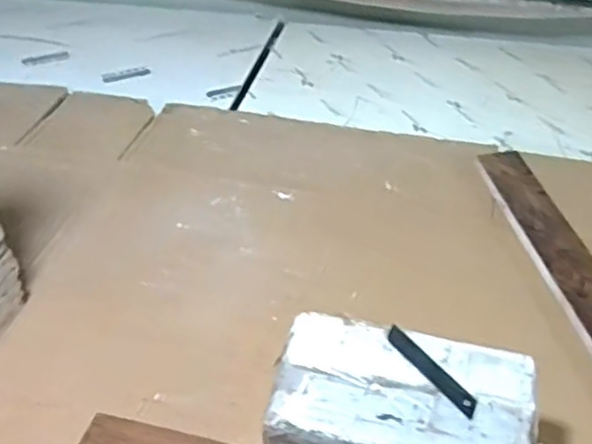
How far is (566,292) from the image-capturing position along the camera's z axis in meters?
0.734

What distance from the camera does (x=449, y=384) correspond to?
21.53 inches

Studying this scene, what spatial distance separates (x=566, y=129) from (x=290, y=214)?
1.447ft

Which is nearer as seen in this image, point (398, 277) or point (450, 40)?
point (398, 277)

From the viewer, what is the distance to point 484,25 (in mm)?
1193

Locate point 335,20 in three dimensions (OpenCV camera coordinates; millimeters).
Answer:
(71, -363, 1248)

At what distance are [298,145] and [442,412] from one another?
508 millimetres

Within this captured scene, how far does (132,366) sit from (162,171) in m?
0.327

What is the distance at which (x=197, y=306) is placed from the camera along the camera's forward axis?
739 millimetres

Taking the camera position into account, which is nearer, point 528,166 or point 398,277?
point 398,277

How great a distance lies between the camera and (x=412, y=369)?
0.560 metres

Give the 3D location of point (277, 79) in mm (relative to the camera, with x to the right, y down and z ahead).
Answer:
(-30, -231, 1120)

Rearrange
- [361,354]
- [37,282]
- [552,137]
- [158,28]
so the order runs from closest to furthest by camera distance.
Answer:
1. [361,354]
2. [37,282]
3. [552,137]
4. [158,28]

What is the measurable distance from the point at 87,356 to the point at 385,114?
57.7 centimetres

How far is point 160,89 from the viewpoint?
1.090 metres

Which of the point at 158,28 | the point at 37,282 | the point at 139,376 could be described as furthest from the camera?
the point at 158,28

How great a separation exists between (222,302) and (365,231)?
0.197 metres

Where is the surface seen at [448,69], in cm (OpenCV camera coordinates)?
(24.8, -24.8, 113.0)

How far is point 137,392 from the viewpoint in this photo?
0.661 m

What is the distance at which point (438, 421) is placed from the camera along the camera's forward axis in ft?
1.717

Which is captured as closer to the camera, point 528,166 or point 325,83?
point 528,166

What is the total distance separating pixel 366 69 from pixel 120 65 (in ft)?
1.344

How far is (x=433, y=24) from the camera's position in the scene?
3.972 feet
